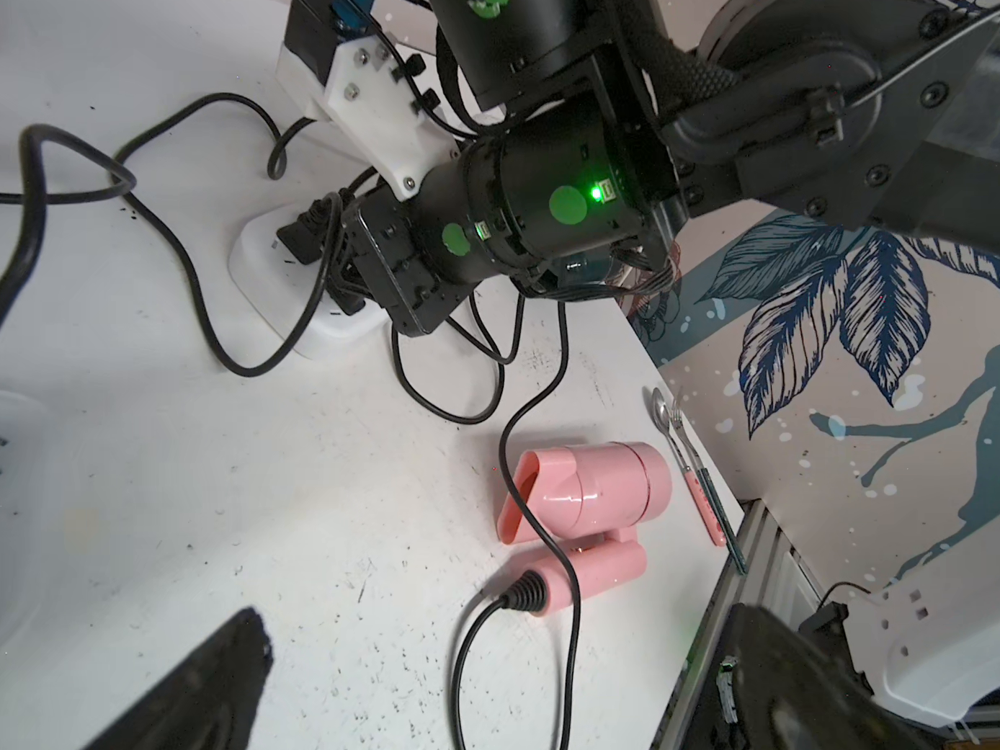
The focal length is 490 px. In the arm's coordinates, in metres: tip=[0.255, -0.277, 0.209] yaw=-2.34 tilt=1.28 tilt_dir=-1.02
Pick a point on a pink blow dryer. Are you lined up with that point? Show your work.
Pink blow dryer: pixel (591, 488)
Spot straight below the gripper: (214, 729)
Gap right in the picture ~ 0.195 m
Gap up in the picture ~ 0.142 m
Picture right, in the arm's axes = (cos(yaw), sin(yaw)) = (cos(-2.34), sin(-2.34)) = (-0.696, -0.718)
Picture up, in the arm's axes = (-sin(yaw), cos(yaw)) = (0.718, -0.696)
Move = gap right * picture right + gap up * picture up = 0.195 * (-0.696, -0.718) + 0.142 * (0.718, -0.696) = (-0.034, -0.239) m
New position = tip + move = (0.255, -0.277) + (-0.034, -0.239) = (0.221, -0.516) m
Length of the move = sqrt((-0.034)**2 + (-0.239)**2) = 0.241 m
Lined up (within 0.02 m)? 0.241 >= 0.02, so no
